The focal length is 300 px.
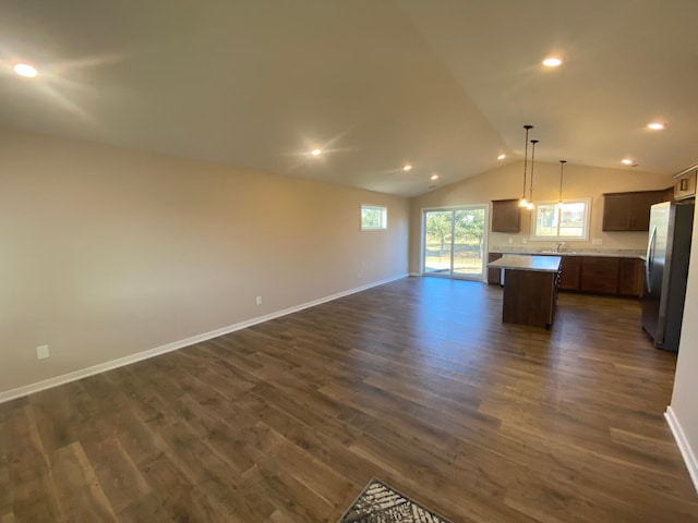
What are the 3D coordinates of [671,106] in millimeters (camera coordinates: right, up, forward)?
(2923, 1410, 2713)

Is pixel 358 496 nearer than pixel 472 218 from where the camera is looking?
Yes

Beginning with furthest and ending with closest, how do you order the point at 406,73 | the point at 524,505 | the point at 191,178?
the point at 191,178 → the point at 406,73 → the point at 524,505

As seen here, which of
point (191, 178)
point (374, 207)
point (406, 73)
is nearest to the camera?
point (406, 73)

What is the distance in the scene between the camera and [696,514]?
4.96ft

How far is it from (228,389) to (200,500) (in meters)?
1.15

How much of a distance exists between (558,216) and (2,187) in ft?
28.9

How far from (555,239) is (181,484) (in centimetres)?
788

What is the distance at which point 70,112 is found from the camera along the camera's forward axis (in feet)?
8.23

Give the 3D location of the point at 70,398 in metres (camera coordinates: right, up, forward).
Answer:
(-2.49, -1.22, 2.67)

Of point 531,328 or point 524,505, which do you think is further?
point 531,328

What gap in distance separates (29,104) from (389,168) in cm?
466

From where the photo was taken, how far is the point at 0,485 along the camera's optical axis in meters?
1.76

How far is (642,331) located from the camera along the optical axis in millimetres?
4070

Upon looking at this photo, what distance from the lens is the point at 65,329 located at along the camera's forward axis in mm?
2945

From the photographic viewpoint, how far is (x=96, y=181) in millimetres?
3029

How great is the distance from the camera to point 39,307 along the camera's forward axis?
2793mm

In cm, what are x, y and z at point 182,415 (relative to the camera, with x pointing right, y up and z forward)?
(-132, -122, 237)

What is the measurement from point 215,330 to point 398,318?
272 centimetres

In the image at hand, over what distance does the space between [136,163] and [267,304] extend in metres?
2.58

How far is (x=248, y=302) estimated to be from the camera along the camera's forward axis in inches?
180

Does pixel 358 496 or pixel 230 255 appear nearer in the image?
pixel 358 496

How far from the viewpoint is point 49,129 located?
2.68m
